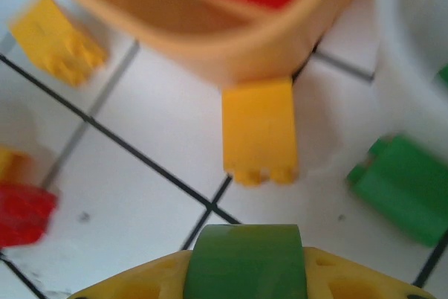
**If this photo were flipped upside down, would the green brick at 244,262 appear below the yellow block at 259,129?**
no

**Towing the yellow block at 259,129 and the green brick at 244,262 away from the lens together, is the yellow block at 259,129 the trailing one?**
no

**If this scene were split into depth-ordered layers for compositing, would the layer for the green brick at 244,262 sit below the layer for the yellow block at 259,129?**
no

